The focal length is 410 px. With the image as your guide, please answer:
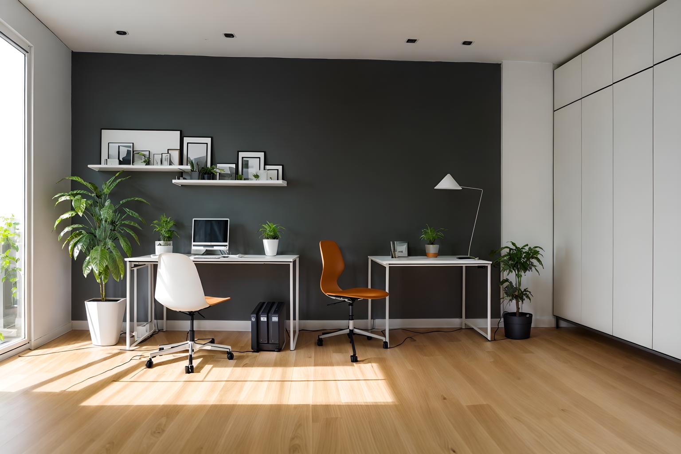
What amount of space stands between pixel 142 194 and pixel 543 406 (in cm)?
413

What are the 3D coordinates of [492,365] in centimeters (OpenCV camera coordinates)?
(123, 112, 328)

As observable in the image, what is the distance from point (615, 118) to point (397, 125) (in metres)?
2.02

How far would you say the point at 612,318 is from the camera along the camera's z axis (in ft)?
12.0

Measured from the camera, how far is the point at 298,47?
4.21 metres

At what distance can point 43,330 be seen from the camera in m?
3.83

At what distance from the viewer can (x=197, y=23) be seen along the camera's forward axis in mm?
3721

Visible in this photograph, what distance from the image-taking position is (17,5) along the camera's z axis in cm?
340

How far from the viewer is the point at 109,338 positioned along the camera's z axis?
380 cm

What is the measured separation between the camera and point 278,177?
4.42m

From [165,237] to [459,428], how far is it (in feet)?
10.2

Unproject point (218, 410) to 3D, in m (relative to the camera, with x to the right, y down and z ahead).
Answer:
(-0.73, 1.10, 2.44)

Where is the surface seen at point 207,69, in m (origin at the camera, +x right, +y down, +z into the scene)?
(-1.45, -1.72, 4.43)

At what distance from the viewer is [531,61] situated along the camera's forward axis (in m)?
4.57

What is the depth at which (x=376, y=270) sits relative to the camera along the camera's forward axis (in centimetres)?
447

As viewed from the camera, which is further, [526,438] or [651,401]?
[651,401]

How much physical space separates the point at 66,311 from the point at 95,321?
744 mm

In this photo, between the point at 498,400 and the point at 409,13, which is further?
the point at 409,13

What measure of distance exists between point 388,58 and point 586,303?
128 inches

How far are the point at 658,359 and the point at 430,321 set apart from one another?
78.5 inches

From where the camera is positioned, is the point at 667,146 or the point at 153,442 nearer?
the point at 153,442

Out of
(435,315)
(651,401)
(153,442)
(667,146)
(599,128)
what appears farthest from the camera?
(435,315)

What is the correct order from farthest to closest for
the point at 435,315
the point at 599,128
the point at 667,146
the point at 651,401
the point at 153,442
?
the point at 435,315 → the point at 599,128 → the point at 667,146 → the point at 651,401 → the point at 153,442
